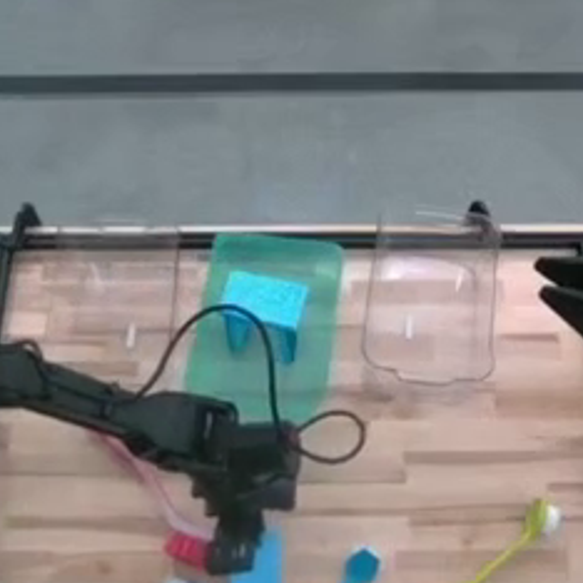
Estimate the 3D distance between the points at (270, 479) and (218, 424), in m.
0.111
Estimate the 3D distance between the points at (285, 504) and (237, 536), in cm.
6.4
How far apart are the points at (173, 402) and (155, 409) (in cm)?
2.2
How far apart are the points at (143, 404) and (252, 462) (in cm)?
13.5
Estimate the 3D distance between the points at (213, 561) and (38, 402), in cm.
29.3
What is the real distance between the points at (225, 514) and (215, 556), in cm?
5.3
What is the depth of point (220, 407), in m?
0.842
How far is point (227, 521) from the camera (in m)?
0.918
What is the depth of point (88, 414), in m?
0.733
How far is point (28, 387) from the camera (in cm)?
69.8
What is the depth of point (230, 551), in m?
0.882
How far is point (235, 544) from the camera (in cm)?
88.7
